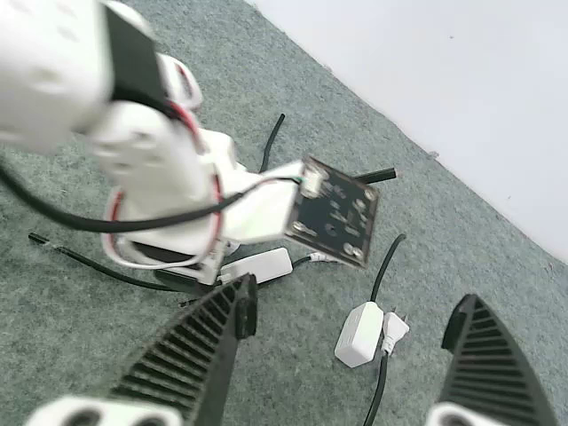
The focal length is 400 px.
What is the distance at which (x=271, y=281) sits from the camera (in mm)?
328

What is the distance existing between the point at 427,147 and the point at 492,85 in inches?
4.57

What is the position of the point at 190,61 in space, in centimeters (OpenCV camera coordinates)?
(-10.3, -15.3, 40.5)

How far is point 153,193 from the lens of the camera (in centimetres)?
14.7

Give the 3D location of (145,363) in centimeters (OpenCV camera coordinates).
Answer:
(-3.1, 3.2, 8.5)

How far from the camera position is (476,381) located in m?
0.09

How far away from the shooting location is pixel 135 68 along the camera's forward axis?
123 millimetres

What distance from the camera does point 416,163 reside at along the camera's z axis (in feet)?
1.78

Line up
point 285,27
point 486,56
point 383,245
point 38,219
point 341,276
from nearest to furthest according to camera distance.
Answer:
point 38,219
point 341,276
point 383,245
point 486,56
point 285,27

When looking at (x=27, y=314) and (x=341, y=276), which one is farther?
(x=341, y=276)

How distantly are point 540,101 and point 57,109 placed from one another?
54.5cm

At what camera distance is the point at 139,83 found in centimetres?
12.2

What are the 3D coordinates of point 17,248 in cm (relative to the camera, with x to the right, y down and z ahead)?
(-16.9, 2.2, 24.6)

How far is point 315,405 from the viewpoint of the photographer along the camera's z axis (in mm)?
300

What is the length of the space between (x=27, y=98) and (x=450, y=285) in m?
0.45

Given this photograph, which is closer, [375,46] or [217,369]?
[217,369]

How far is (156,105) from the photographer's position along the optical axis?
0.13 metres

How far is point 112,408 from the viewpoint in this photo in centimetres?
6.9

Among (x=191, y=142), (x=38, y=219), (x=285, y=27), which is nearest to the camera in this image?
(x=191, y=142)

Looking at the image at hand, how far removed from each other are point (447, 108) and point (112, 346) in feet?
1.59

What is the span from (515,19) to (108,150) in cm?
48.1

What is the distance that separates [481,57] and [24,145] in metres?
0.51

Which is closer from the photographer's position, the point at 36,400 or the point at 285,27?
the point at 36,400
